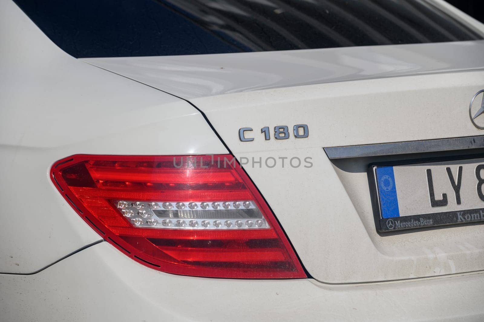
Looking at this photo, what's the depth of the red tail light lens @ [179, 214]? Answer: 122.0 centimetres.
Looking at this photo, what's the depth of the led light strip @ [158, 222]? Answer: 122.6 centimetres.
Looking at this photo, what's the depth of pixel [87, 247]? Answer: 122.0 centimetres.
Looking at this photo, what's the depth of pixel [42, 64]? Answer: 143.0 centimetres.
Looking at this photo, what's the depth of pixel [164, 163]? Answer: 120.6 centimetres.
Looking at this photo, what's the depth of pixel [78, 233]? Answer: 122.4 centimetres.
